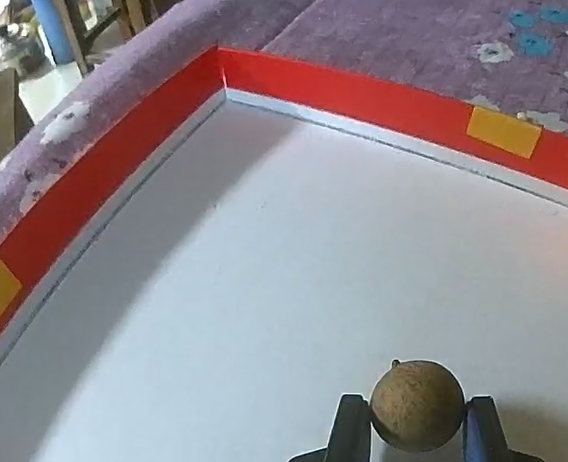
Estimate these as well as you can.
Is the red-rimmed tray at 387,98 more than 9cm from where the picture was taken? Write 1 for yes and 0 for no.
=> 1
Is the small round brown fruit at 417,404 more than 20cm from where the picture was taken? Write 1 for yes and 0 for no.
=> 0
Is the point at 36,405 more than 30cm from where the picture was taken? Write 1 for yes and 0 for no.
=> 0
